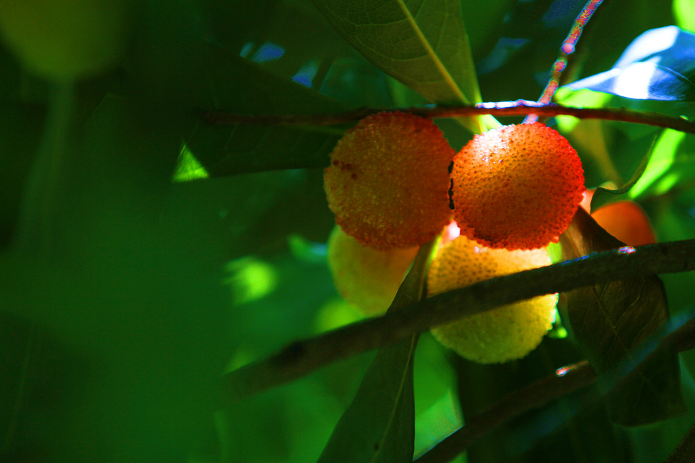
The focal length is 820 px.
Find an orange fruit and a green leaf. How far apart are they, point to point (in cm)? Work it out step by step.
Orange fruit: at (391, 181), depth ≈ 13.1 cm
Green leaf: at (623, 335), depth ≈ 13.4 cm
Offset in the image plane ≈ 4.6 cm
Depth offset = 13.4 - 13.1 = 0.3 cm
Total distance = √(offset in the image plane² + depth offset²) = √(4.6² + 0.3²) = 4.6 cm
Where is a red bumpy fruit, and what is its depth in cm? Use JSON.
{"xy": [517, 186], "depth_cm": 12.7}
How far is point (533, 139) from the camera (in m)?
0.130
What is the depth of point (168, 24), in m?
0.100
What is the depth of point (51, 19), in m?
0.105
